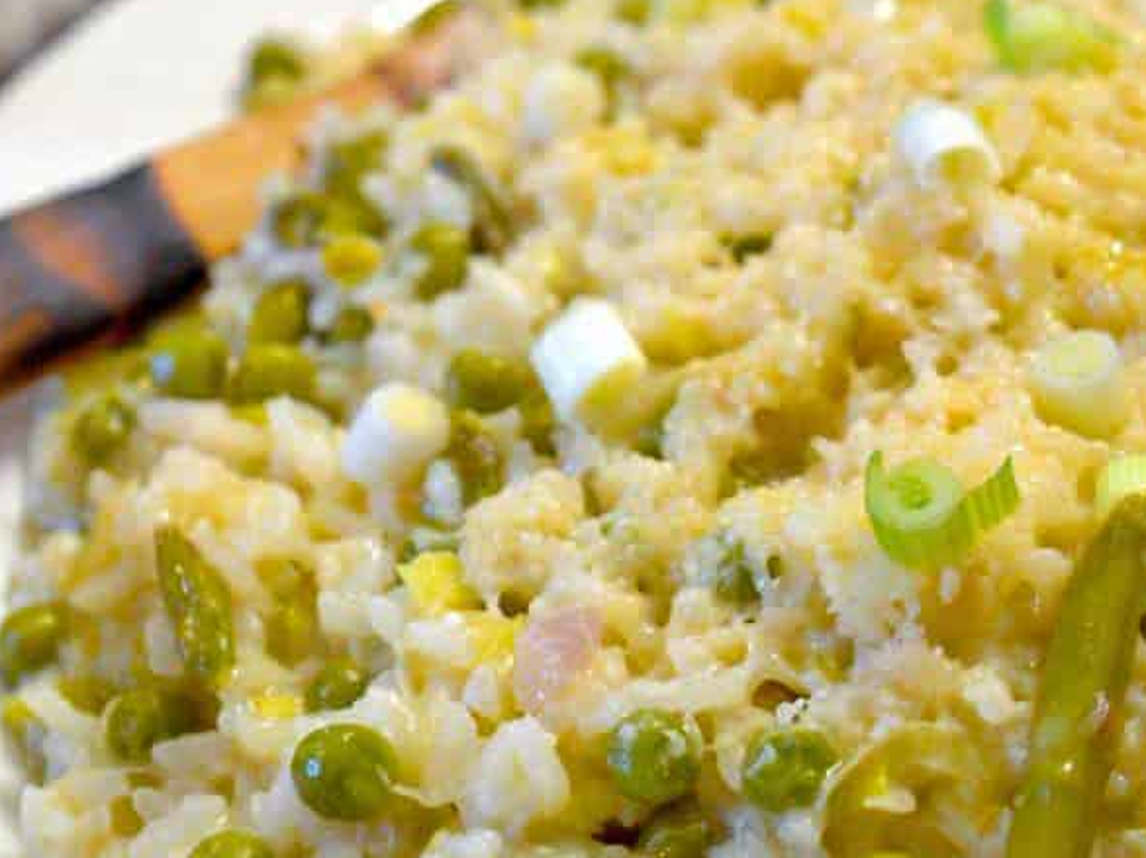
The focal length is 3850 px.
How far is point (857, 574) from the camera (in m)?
0.394
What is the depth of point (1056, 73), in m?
0.437
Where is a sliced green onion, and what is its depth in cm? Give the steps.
Location: (935, 510)
Edge pixels: (866, 512), (1021, 502)
Apparent size = sqrt((1021 - 866)^2 + (512 - 502)^2) = 155 px
True size: about 1.6 cm
Depth = focal length * true size / apparent size = 3850 * 1.6 / 155 = 39.7 cm
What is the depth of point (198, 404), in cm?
43.6
